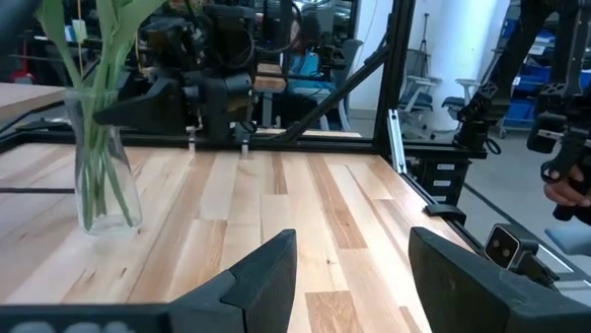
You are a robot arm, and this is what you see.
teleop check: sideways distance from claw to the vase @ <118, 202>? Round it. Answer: 25 centimetres left
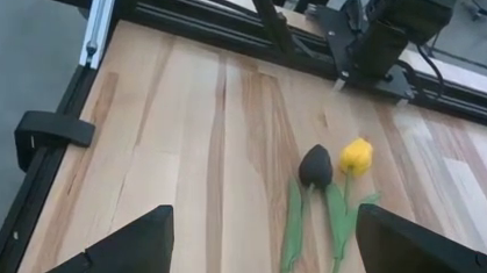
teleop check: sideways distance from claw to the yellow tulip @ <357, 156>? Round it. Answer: 12 centimetres right
